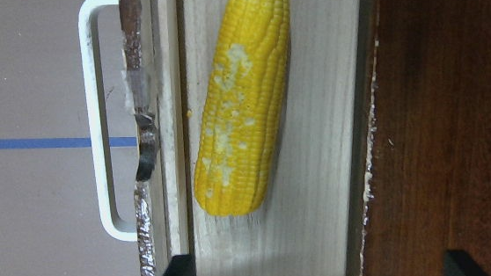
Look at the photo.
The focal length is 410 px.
Exercise: find the lateral displacement from the fingertips to the slim handle. Answer in centimetres. Use signs: + is right.
-12.3
What is the two-direction offset between the gripper axis and the corn (centimetres)? Positive means right and up.
[-3.6, 6.8]
